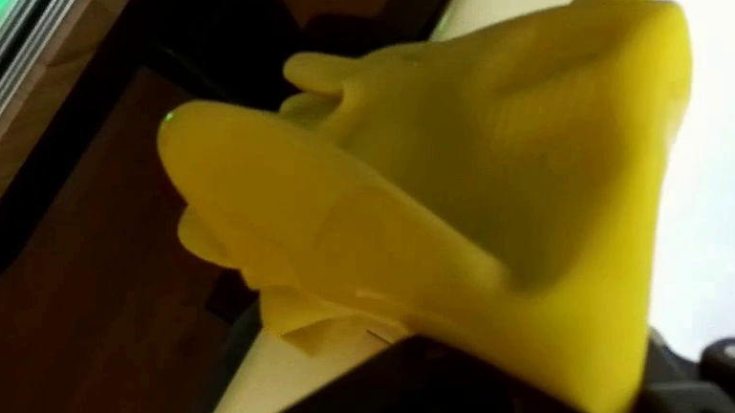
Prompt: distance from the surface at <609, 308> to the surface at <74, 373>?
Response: 1.259 metres

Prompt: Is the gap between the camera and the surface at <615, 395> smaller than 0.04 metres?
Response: No

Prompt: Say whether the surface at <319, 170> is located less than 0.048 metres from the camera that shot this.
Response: No

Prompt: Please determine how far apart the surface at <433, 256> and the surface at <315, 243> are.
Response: 0.021 metres

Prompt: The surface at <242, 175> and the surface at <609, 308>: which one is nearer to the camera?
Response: The surface at <609, 308>

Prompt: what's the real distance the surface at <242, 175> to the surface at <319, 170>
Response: 0.015 metres

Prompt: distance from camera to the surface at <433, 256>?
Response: 0.108 metres

